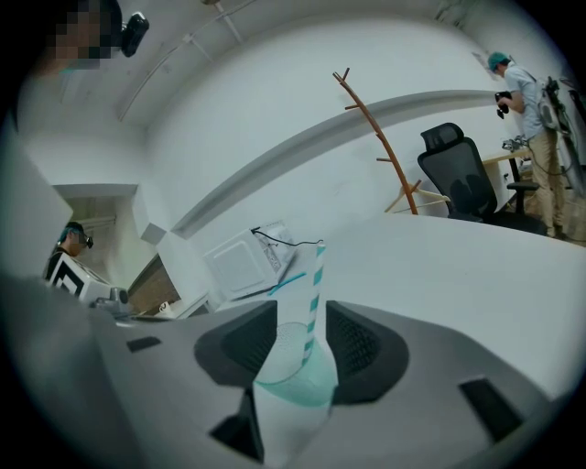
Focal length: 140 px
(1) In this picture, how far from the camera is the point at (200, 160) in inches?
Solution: Around 38.1 inches.
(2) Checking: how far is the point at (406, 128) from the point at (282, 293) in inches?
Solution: Around 57.6 inches.
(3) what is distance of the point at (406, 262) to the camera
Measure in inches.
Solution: Around 11.2 inches.
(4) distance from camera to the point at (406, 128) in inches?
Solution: Around 30.8 inches.
